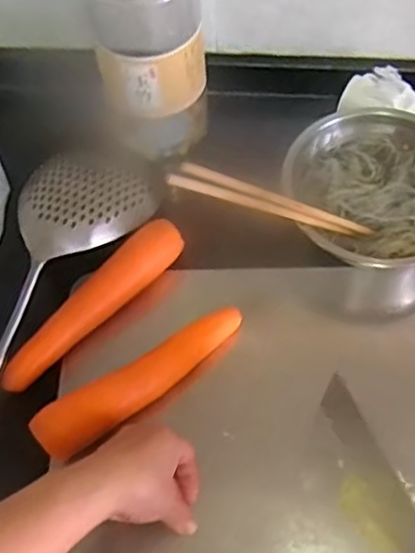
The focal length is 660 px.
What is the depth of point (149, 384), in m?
0.511
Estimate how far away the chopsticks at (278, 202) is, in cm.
55.0
